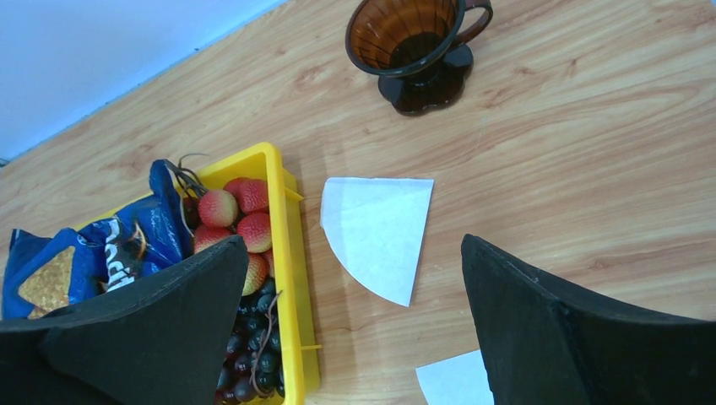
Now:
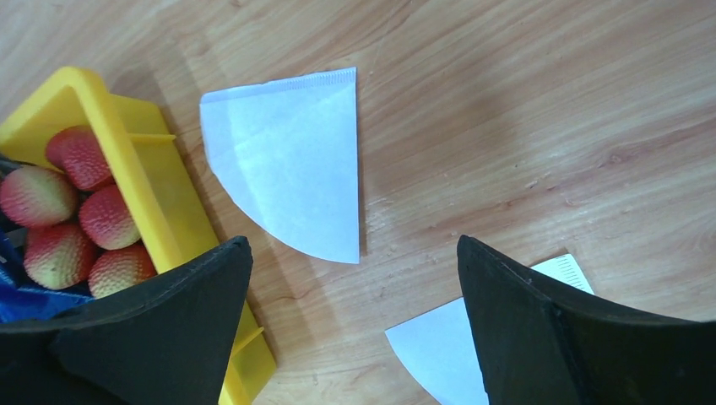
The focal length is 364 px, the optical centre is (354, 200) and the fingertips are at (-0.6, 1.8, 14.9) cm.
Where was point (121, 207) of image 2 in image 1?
[266, 224]
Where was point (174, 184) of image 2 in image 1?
[295, 226]
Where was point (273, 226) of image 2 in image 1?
[354, 269]
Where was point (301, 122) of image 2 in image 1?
[391, 205]
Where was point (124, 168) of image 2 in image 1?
[278, 202]
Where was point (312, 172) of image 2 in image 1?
[391, 237]
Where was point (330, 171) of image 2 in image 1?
[403, 239]
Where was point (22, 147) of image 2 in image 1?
[211, 182]
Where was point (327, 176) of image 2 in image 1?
[400, 242]
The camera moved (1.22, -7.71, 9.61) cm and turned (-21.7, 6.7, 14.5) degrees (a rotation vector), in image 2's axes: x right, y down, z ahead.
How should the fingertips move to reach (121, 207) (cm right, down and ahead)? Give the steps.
In image 1: (266, 224)
Lens distortion: small
Without the rotation = (266, 224) rotated by (21.7, -6.7, -14.5) degrees = (207, 111)
Disparity in y = 111 − 207 = -96 px
Pixels from centre = 111 − 200 = -89 px
Depth = (focal length × move down − pixels from centre × move ahead) / disparity = (364 × (-7.71) − (-89) × 9.61) / (-96) = (-2806.44 − (-855.29)) / (-96) = -1951.15 / (-96) = 20.3 cm
Right of the camera = (x − centre x) × depth / focal length = (121 − 354) × 20.3 / 364 = -13.0 cm
Down from the camera = (y − centre y) × depth / focal length = (207 − 200) × 20.3 / 364 = 0.4 cm
From the fingertips = (right, down, depth) − fingertips = (-13.0, 0.4, 20.3) − (-0.6, 1.8, 14.9) = (-12.4, -1.4, 5.4) cm
Is that point where the fingertips would close? no
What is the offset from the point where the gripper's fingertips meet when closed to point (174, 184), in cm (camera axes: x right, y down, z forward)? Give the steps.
In image 1: (295, 226)
Lens distortion: small
Without the rotation = (295, 226) rotated by (21.7, -6.7, -14.5) degrees = (238, 106)
Disparity in y = 106 − 184 = -78 px
Pixels from centre = 106 − 200 = -94 px
Depth = (focal length × move down − pixels from centre × move ahead) / disparity = (364 × (-7.71) − (-94) × 9.61) / (-78) = (-2806.44 − (-903.34)) / (-78) = -1903.1 / (-78) = 24.4 cm
Right of the camera = (x − centre x) × depth / focal length = (174 − 354) × 24.4 / 364 = -12.1 cm
Down from the camera = (y − centre y) × depth / focal length = (184 − 200) × 24.4 / 364 = -1.1 cm
From the fingertips = (right, down, depth) − fingertips = (-12.1, -1.1, 24.4) − (-0.6, 1.8, 14.9) = (-11.5, -2.9, 9.5) cm
Is that point where the fingertips would close? no
